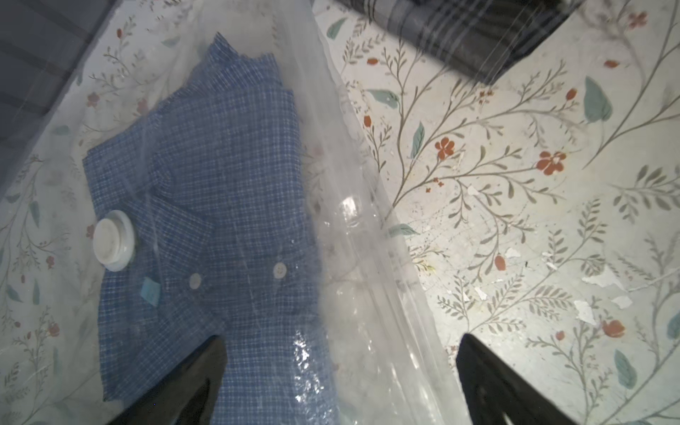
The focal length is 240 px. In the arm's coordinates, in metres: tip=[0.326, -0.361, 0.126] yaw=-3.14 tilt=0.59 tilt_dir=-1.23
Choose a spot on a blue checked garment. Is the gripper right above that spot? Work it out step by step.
Blue checked garment: at (199, 171)
Spot straight below the gripper: (367, 286)
Gap right in the picture ≈ -0.154 m
Gap up in the picture ≈ 0.097 m
Picture right, in the arm's axes = (cos(yaw), sin(yaw)) = (cos(-3.14), sin(-3.14)) = (-1.000, -0.002)
Picture up, in the arm's axes = (-sin(yaw), cos(yaw)) = (0.002, -1.000)
Move = gap right × picture right + gap up × picture up = -0.154 × (-1.000, -0.002) + 0.097 × (0.002, -1.000) = (0.154, -0.097) m
Target = tip + move = (0.326, -0.361) + (0.154, -0.097) = (0.480, -0.458) m
Length of the move = √(0.154² + (-0.097)²) = 0.182 m
Lined up (within 0.02 m)? 0.182 ≥ 0.02, so no
